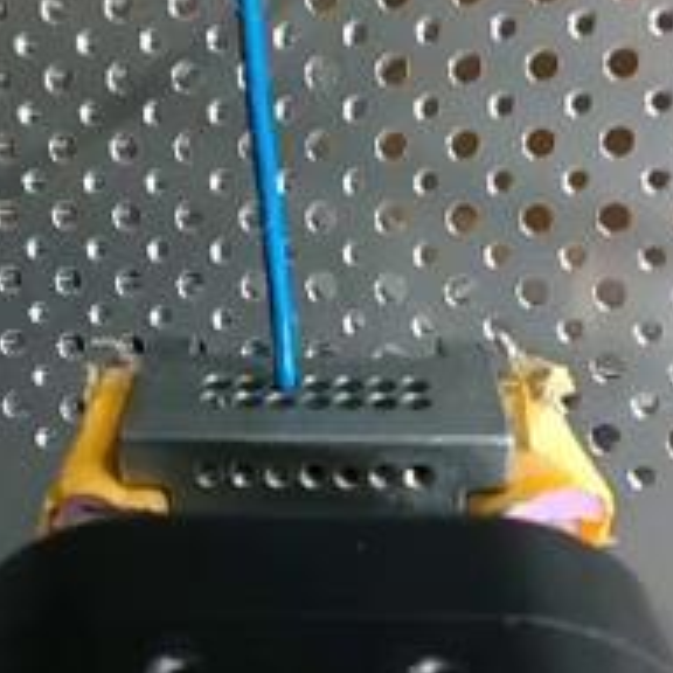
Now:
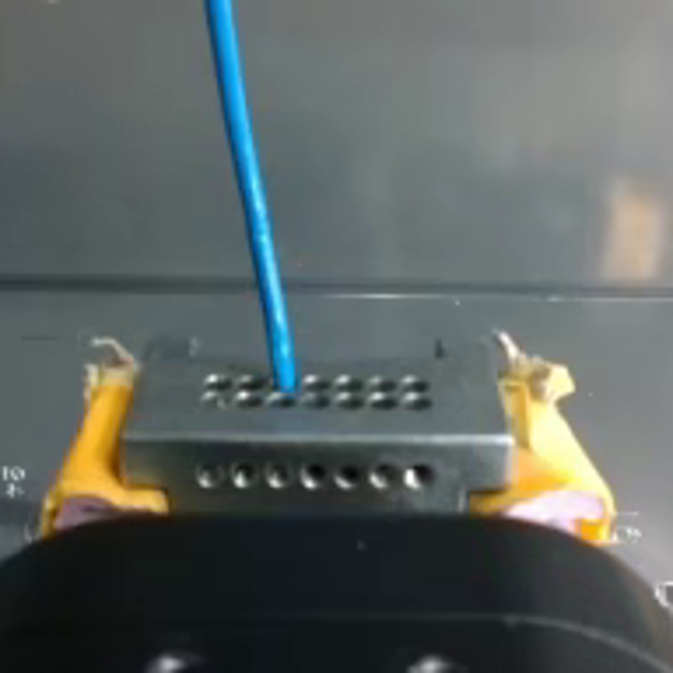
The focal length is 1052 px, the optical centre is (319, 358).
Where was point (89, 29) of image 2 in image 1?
hidden
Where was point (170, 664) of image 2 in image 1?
on the gripper
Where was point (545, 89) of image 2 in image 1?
hidden
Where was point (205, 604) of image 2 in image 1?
on the gripper
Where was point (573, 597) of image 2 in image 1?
on the gripper
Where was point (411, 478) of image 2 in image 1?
moved
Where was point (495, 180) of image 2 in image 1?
hidden
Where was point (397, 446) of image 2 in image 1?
moved
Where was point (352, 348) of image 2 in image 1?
out of view
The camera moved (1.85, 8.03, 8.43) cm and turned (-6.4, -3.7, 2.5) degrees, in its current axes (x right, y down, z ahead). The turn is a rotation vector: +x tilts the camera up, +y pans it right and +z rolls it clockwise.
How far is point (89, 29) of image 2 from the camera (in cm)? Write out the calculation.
Same point in image 1: hidden, so can't triangulate
Depth ≈ 27.1 cm
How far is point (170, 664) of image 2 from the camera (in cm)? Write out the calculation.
Same point in image 1: it moves with the camera, so can't triangulate
Depth ≈ 7.5 cm
